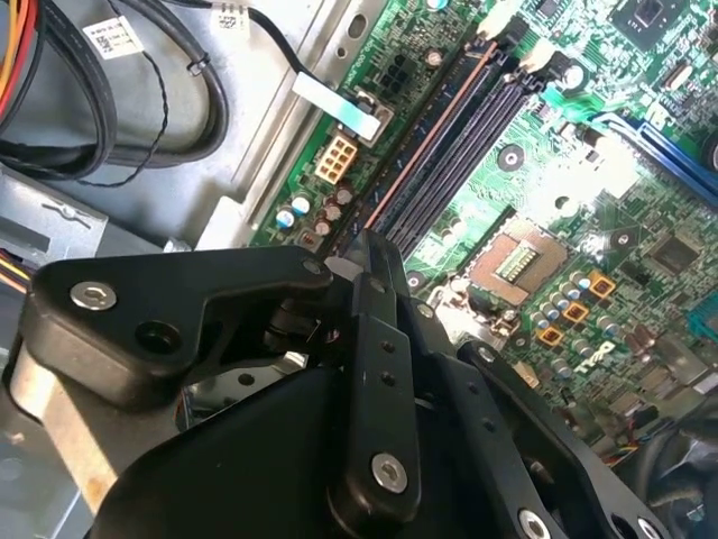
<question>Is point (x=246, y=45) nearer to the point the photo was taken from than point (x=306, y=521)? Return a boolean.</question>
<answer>False</answer>
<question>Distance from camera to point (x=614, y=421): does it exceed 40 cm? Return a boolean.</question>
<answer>False</answer>
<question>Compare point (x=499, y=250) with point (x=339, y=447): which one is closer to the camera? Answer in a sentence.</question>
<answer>Looking at point (x=499, y=250) and point (x=339, y=447), what sits nearer the lens is point (x=339, y=447).</answer>
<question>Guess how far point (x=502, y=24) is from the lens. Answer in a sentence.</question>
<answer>The camera is separated from point (x=502, y=24) by 15.4 cm.</answer>
